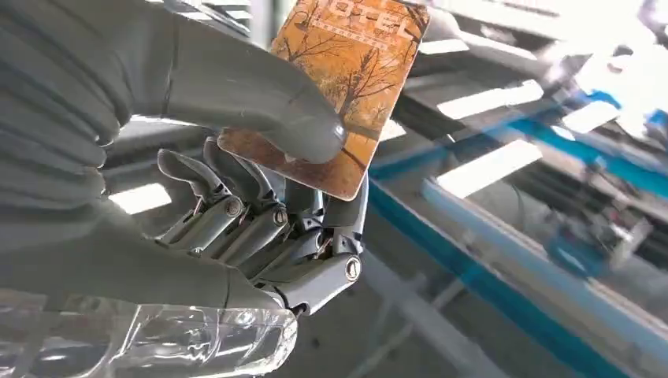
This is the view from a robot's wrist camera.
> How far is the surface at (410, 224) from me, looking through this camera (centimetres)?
roughly 230.6 cm
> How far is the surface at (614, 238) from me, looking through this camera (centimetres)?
roughly 165.9 cm
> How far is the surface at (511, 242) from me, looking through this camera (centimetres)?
roughly 208.9 cm
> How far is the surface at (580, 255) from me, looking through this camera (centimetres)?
roughly 175.1 cm
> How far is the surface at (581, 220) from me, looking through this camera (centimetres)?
roughly 184.5 cm
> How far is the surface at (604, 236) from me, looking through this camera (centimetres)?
roughly 169.8 cm
